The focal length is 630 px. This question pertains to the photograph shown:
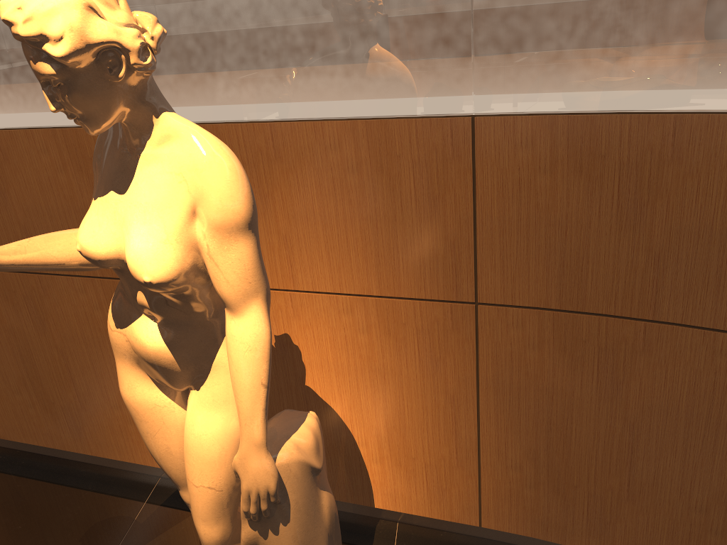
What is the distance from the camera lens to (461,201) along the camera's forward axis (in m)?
1.64

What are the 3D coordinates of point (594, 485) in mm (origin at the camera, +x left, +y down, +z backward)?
(-677, 623, -1845)

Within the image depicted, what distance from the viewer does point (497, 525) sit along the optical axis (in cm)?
205

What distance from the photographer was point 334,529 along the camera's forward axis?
146cm

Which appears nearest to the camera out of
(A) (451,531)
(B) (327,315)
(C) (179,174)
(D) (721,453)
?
(C) (179,174)

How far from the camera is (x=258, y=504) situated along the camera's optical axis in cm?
124

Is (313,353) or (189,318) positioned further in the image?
(313,353)

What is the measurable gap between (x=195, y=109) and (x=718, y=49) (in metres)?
1.30

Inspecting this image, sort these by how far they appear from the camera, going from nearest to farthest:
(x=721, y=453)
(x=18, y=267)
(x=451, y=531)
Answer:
(x=18, y=267) → (x=721, y=453) → (x=451, y=531)

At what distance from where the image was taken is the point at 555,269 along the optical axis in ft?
5.33

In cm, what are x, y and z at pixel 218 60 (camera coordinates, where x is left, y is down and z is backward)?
(39, -57, -170)

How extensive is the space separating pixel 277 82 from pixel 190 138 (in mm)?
635

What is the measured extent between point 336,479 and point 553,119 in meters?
1.41

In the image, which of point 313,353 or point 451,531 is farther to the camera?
point 451,531

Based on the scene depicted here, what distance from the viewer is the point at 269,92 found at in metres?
1.69

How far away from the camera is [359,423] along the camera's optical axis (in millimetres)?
2063

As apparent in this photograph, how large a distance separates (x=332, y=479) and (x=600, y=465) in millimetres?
903

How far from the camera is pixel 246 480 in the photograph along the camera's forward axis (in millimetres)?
1229

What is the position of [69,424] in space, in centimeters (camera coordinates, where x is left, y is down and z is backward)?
(120, 62, -256)

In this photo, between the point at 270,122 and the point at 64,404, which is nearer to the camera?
the point at 270,122

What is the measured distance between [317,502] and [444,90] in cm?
101

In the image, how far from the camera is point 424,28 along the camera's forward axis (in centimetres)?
149

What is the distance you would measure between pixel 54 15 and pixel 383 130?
0.86 metres
